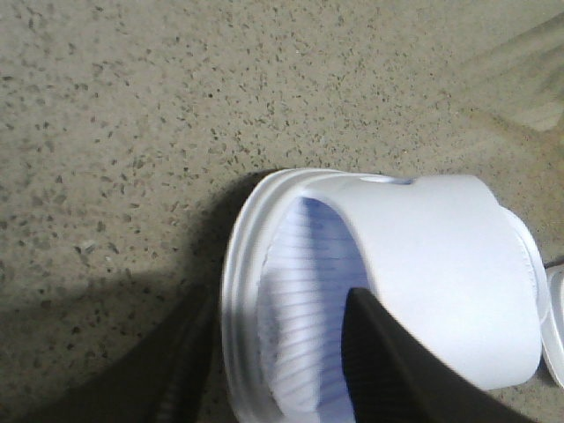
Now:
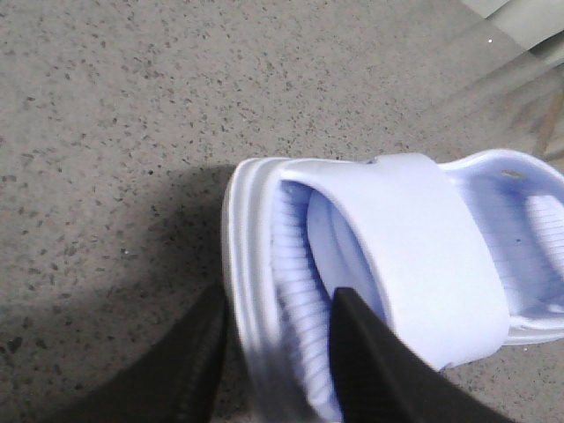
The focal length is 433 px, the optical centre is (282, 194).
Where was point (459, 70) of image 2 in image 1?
[504, 21]
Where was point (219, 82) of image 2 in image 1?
[275, 9]
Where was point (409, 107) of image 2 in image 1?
[454, 55]
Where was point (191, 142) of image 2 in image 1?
[248, 68]
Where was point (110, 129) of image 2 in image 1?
[173, 46]
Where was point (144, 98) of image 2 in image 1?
[204, 18]
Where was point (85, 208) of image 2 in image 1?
[152, 123]
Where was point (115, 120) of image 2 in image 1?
[177, 38]
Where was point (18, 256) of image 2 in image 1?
[93, 163]
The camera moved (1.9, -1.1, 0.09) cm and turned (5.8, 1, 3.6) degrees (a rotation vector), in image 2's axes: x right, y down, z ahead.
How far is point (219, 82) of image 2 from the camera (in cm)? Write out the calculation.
Match in image 1: (275, 9)
Lens distortion: small
Without the rotation = (275, 9) rotated by (-5.8, -1, -3.6) degrees = (258, 60)
Parallax in x = 258 - 219 = 39 px
Pixels from centre = 258 - 282 = -24 px
Depth = (focal length × move right - pixels from centre × move ahead) / parallax = (433 × 1.9 - (-24) × 0.09) / 39 = (822.7 - (-2.16)) / 39 = 824.86 / 39 = 21.2 cm
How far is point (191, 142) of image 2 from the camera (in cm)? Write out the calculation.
Match in image 1: (248, 68)
Lens distortion: small
Without the rotation = (248, 68) rotated by (-5.8, -1, -3.6) degrees = (235, 117)
Parallax in x = 235 - 191 = 44 px
Pixels from centre = 235 - 282 = -47 px
Depth = (focal length × move right - pixels from centre × move ahead) / parallax = (433 × 1.9 - (-47) × 0.09) / 44 = (822.7 - (-4.23)) / 44 = 826.93 / 44 = 18.8 cm
